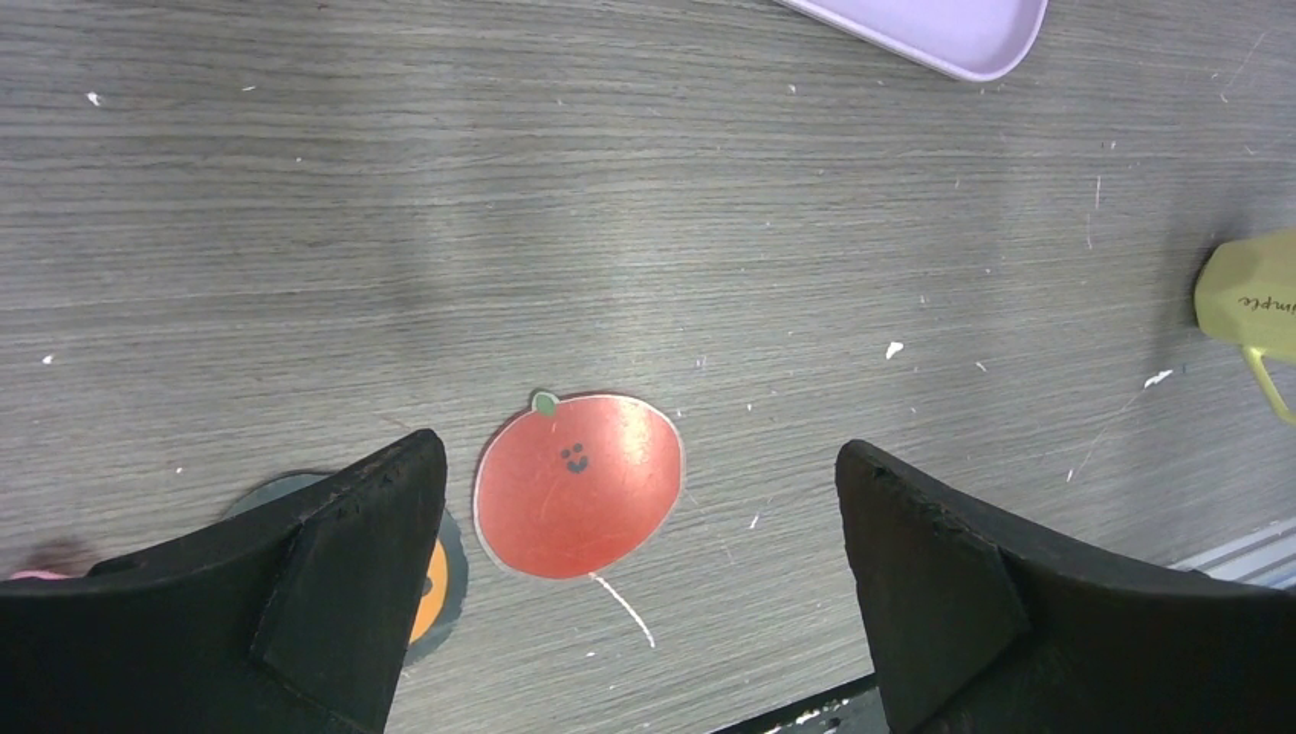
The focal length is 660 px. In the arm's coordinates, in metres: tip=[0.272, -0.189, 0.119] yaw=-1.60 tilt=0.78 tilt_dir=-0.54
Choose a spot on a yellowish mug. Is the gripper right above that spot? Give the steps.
Yellowish mug: pixel (1244, 298)
Going straight down, the gripper lands at: (515, 365)
Error right in the image ≈ 0.420 m
Error up in the image ≈ 0.009 m
Image right, in the arm's axes = (cos(yaw), sin(yaw)) = (cos(-1.60), sin(-1.60)) = (-0.029, -1.000)
Image up, in the arm's axes = (-sin(yaw), cos(yaw)) = (1.000, -0.029)
Move = error right · image right + error up · image up = 0.420 · (-0.029, -1.000) + 0.009 · (1.000, -0.029) = (-0.003, -0.420) m
Target = tip + move = (0.272, -0.189) + (-0.003, -0.420) = (0.269, -0.609) m
Length of the move = √((-0.003)² + (-0.420)²) = 0.420 m
Lined up (within 0.02 m)? 0.420 ≥ 0.02, so no
